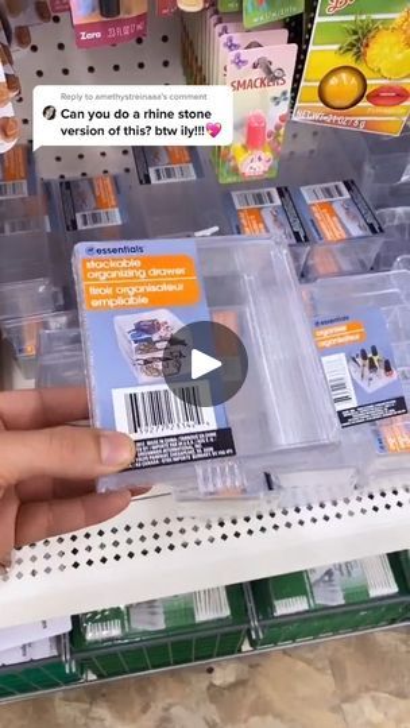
the product label seen at column 140, row 343 distance from the plastic package seen at column 266, row 388: 3in
est. distance the spot at pixel column 140, row 51 to the spot at pixel column 397, row 537: 15in
camera-to-plastic package seen at column 266, row 388 distance: 25in
the product label seen at column 140, row 343 camera depth: 24in
distance camera to the spot at pixel column 140, row 51: 29in
